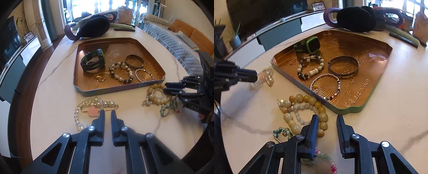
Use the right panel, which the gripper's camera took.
[request] Checking: how far is the copper tray seen at column 374, row 66 from my camera right now?
(A) 68.3 cm
(B) 44.3 cm
(C) 28.7 cm
(D) 18.6 cm
[reply] D
[request] At what distance from the camera does the point at column 388, row 75 appear?
(A) 16.6 cm
(B) 9.3 cm
[reply] A
[request] From the camera, how far is the TV cabinet seen at column 276, row 30?
(A) 201.7 cm
(B) 44.5 cm
(C) 94.8 cm
[reply] C
